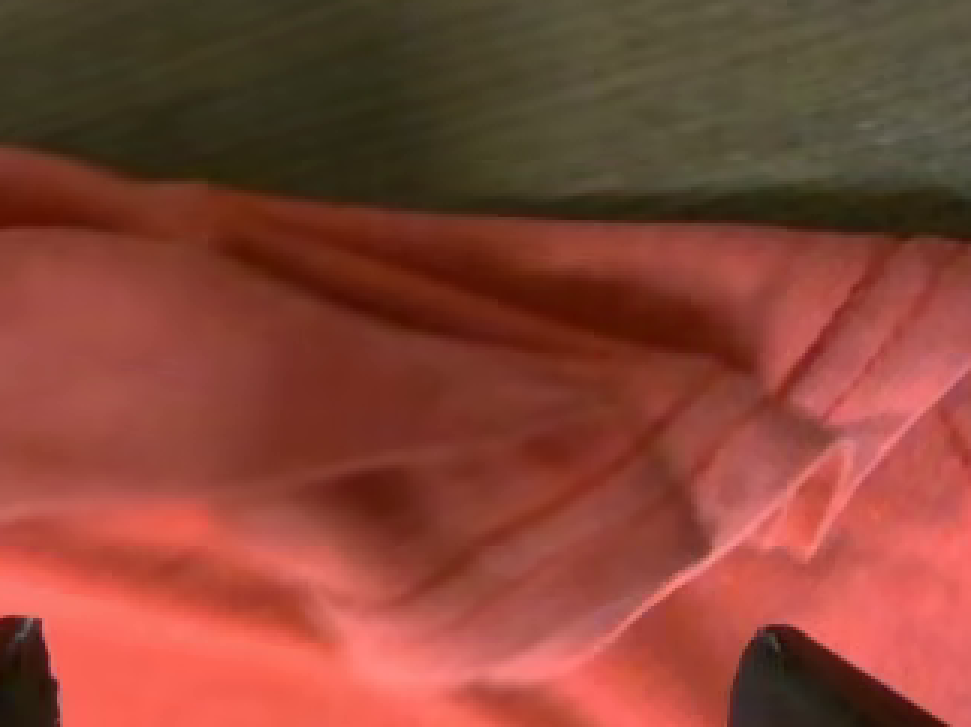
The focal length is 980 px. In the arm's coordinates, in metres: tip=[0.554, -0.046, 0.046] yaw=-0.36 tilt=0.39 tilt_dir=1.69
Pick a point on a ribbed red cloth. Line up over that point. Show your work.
Ribbed red cloth: at (405, 478)
Spot straight below the gripper: (449, 543)
Gap right in the picture ≈ -0.007 m
Gap up in the picture ≈ 0.009 m
Picture right, in the arm's axes = (cos(yaw), sin(yaw)) = (cos(-0.36), sin(-0.36)) = (0.936, -0.352)
Picture up, in the arm's axes = (-sin(yaw), cos(yaw)) = (0.352, 0.936)
Move = gap right × picture right + gap up × picture up = -0.007 × (0.936, -0.352) + 0.009 × (0.352, 0.936) = (-0.003, 0.011) m
Target = tip + move = (0.554, -0.046) + (-0.003, 0.011) = (0.551, -0.035) m
Distance to move = √((-0.003)² + 0.011²) = 0.011 m
Lined up before the move (within 0.02 m)? 0.011 < 0.02, so yes
